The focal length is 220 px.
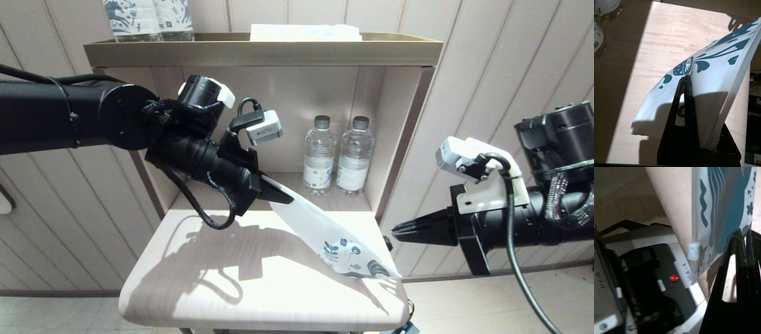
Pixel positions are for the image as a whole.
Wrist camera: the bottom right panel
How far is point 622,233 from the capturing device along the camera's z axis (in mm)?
882

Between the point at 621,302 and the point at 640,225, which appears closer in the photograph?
the point at 621,302

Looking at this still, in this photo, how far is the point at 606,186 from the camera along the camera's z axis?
4.137 ft

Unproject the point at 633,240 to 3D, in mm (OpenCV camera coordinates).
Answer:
(-153, -37, 856)

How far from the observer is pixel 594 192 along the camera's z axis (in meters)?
1.273

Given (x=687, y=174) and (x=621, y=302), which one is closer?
(x=687, y=174)

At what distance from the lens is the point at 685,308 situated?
2.483 feet

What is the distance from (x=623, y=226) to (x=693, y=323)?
0.456 m

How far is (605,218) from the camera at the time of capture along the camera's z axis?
4.020 ft

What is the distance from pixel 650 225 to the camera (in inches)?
34.11

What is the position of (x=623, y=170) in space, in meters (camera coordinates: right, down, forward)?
(-0.280, -0.432, 1.249)

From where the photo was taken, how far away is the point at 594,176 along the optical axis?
1297 millimetres

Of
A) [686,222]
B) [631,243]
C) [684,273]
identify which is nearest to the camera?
[686,222]

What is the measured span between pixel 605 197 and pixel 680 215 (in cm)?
107.6

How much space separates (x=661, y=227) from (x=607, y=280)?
428 mm

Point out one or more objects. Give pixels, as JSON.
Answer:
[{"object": "zip slider", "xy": [692, 251]}]

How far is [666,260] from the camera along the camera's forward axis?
808 mm

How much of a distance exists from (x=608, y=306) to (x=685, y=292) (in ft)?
1.269
